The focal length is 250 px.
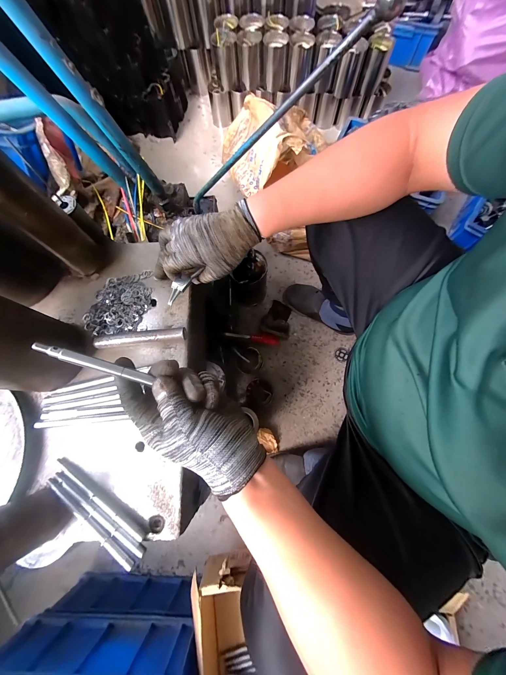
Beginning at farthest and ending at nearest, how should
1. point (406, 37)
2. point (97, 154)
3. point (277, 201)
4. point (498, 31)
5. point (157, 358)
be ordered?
point (406, 37) > point (498, 31) > point (97, 154) > point (157, 358) > point (277, 201)

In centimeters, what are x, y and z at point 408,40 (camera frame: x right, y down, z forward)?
(67.5, -128.7, 107.3)

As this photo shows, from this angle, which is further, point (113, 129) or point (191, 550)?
point (191, 550)

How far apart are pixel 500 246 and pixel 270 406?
2.142 ft

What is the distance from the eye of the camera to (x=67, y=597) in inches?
23.87

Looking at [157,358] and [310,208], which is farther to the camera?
[157,358]

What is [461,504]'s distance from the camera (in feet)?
0.706

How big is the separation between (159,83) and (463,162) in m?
1.293

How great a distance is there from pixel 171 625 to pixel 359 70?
172.8 centimetres

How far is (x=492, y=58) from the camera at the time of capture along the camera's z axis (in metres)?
0.858

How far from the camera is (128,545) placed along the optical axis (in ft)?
1.045

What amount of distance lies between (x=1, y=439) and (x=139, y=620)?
20.72 inches

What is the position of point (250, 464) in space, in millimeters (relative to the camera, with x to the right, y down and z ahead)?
(-2, 125, 244)

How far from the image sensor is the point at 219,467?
22.6 centimetres

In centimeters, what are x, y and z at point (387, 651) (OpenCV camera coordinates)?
(11.0, 25.6, 20.1)

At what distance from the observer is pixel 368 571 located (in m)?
0.247

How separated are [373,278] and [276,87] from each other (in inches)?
43.29

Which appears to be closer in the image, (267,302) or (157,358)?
(157,358)

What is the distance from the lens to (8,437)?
353 millimetres

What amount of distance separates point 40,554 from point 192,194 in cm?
121.6

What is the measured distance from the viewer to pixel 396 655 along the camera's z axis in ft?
0.660

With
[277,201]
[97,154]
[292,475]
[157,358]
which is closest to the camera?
[277,201]

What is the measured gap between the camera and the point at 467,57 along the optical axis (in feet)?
2.879
